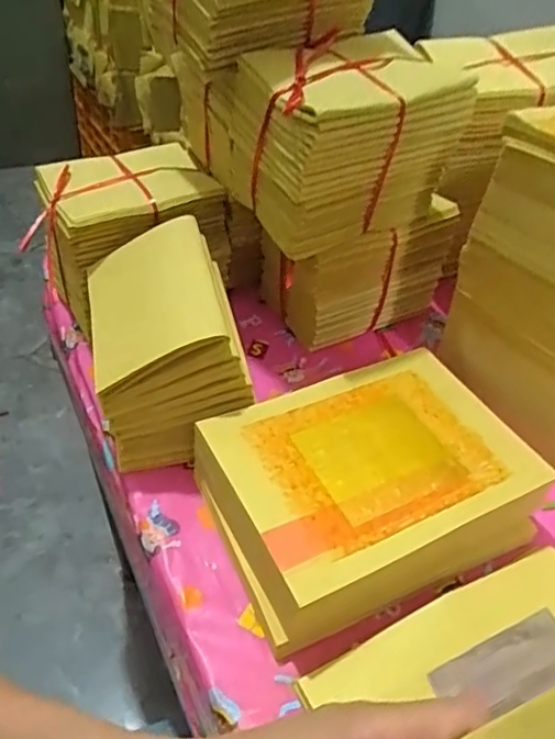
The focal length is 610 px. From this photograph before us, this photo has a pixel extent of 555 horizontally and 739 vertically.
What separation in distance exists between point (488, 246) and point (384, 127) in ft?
0.447

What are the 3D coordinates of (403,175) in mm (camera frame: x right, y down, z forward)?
(108, -167, 521)

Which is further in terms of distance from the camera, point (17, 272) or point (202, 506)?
point (17, 272)

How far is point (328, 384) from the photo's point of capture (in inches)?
20.32

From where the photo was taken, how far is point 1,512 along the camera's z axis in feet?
4.310

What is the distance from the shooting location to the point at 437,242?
0.611 m

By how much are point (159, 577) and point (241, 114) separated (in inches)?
15.16

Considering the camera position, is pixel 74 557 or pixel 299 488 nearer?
pixel 299 488

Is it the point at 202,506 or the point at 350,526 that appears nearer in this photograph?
the point at 350,526

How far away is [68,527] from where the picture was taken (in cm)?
129.0

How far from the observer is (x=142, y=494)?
500 mm

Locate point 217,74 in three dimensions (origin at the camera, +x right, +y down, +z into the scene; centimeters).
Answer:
(-5.2, -25.3, 51.1)

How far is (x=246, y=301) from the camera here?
0.688m

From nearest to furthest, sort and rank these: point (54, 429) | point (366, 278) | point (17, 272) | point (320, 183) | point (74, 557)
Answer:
point (320, 183)
point (366, 278)
point (74, 557)
point (54, 429)
point (17, 272)

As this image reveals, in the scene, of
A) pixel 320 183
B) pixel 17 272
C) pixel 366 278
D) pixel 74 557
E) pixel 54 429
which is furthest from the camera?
pixel 17 272

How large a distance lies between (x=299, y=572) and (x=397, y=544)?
2.80 inches

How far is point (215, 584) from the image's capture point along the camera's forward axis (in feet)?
1.490

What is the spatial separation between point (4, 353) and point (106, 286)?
3.920 feet

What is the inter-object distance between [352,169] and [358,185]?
0.022m

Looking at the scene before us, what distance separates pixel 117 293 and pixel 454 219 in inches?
13.21

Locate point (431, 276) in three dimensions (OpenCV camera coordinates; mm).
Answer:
(160, -98, 642)

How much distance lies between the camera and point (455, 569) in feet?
1.521

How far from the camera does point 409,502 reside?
44.3 centimetres
